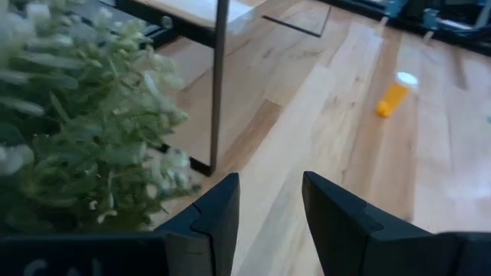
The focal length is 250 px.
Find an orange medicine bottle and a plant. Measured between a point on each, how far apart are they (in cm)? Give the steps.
Orange medicine bottle: at (404, 84), depth ≈ 31.1 cm
Plant: at (87, 111), depth ≈ 9.2 cm
Difference in the image plane ≈ 26.4 cm
Depth difference = 31.1 − 9.2 = 21.9 cm
Straight-line distance = √(difference in the image plane² + depth difference²) = √(26.4² + 21.9²) = 34.3 cm
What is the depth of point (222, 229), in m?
0.070
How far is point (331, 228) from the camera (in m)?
0.076
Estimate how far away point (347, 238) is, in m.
0.067
